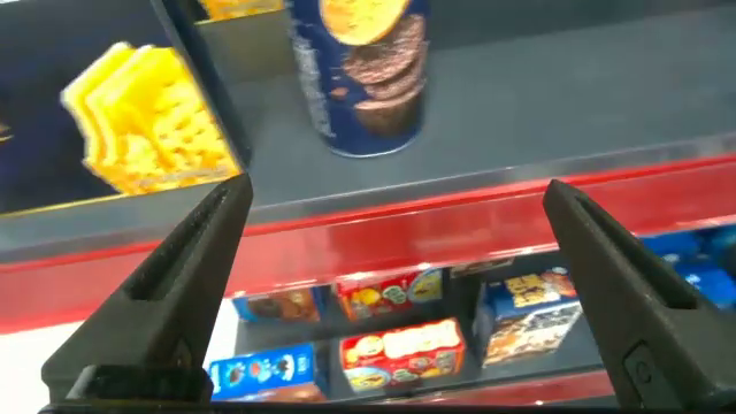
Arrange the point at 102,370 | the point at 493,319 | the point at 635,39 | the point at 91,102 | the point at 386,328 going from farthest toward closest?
the point at 386,328 > the point at 493,319 > the point at 635,39 > the point at 91,102 > the point at 102,370

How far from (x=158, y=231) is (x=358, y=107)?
122mm

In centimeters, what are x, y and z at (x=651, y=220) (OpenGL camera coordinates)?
(15.5, -0.5, -20.4)

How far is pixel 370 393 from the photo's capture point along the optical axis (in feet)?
1.62

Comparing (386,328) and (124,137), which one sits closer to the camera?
(124,137)

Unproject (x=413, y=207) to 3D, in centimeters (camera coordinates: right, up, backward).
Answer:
(2.3, 0.2, -19.3)

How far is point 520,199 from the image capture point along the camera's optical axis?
195 mm

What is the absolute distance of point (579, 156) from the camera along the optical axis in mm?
195

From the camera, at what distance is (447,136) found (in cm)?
21.3

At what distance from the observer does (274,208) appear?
19.4cm

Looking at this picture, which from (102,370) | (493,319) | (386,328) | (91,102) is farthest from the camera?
(386,328)

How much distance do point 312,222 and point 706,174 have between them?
0.684 feet

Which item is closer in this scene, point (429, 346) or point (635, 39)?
point (635, 39)

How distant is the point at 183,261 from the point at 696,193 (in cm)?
24.8

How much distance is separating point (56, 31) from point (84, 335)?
0.458ft

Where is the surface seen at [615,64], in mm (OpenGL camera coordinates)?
(161, 95, -242)

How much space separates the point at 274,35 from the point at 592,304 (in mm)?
298

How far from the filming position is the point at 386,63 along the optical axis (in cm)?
16.9

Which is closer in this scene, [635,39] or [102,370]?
[102,370]

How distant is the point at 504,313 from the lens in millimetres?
392

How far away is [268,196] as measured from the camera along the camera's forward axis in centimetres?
19.8

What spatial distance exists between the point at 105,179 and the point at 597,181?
25.9 centimetres

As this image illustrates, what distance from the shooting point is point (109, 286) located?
204 millimetres
